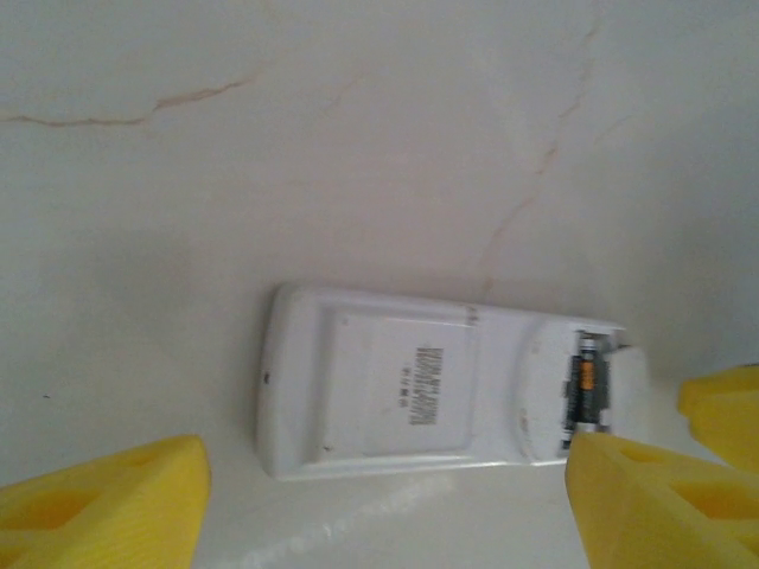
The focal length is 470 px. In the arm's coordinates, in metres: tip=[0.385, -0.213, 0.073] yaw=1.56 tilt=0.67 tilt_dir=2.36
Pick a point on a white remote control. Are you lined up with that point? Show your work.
White remote control: at (403, 384)
Where the gripper would land, going straight down: (321, 415)
Offset right in the image ≈ 0.026 m
Offset up in the image ≈ 0.006 m
Image right, in the arm's axes = (cos(yaw), sin(yaw)) = (cos(1.56), sin(1.56)) = (0.011, 1.000)
Image up, in the arm's axes = (-sin(yaw), cos(yaw)) = (-1.000, 0.011)
Move = offset right × image right + offset up × image up = 0.026 × (0.011, 1.000) + 0.006 × (-1.000, 0.011) = (-0.006, 0.026) m
Goal = tip + move = (0.385, -0.213) + (-0.006, 0.026) = (0.379, -0.187) m
Length of the move = √((-0.006)² + 0.026²) = 0.027 m
Lined up (within 0.02 m)? 0.027 ≥ 0.02, so no
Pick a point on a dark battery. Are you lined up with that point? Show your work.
Dark battery: at (584, 392)
Where the gripper would land, going straight down: (321, 415)
Offset right in the image ≈ 0.104 m
Offset up in the image ≈ -0.006 m (as if seen from straight overhead; perspective puts the point's pixel above the landing spot)
Image right, in the arm's axes = (cos(yaw), sin(yaw)) = (cos(1.56), sin(1.56)) = (0.011, 1.000)
Image up, in the arm's axes = (-sin(yaw), cos(yaw)) = (-1.000, 0.011)
Move = offset right × image right + offset up × image up = 0.104 × (0.011, 1.000) + (-0.006) × (-1.000, 0.011) = (0.007, 0.104) m
Goal = tip + move = (0.385, -0.213) + (0.007, 0.104) = (0.392, -0.109) m
Length of the move = √(0.007² + 0.104²) = 0.104 m
Lined up (within 0.02 m)? 0.104 ≥ 0.02, so no
